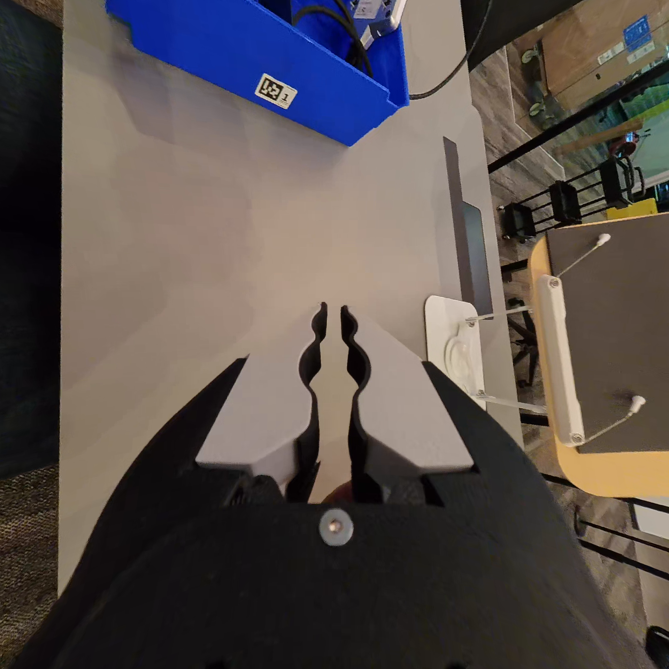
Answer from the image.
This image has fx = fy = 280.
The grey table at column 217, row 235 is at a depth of 29.4 cm.
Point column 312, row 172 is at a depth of 37.6 cm.
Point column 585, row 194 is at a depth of 386.9 cm.
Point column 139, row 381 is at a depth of 24.2 cm.
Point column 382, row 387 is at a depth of 8.5 cm.
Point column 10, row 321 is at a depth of 22.8 cm.
